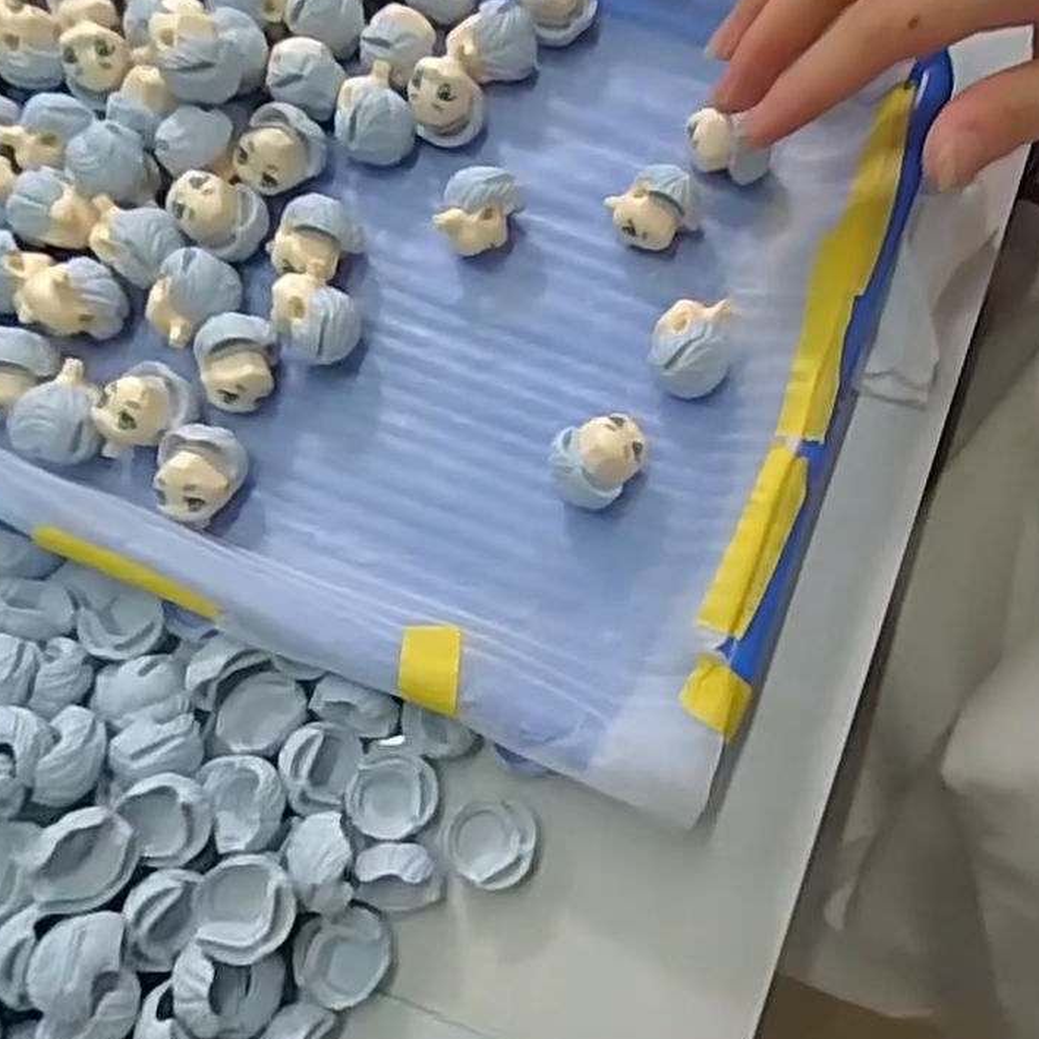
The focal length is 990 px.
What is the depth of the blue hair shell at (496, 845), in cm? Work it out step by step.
Endpoints: (443, 843), (538, 843)
Physical size ≈ 2.6 cm
Size in pixels = 538 − 443 = 95 px
Depth = focal length × physical size ÷ size in pixels = 990 × 2.6 ÷ 95 = 27.1 cm
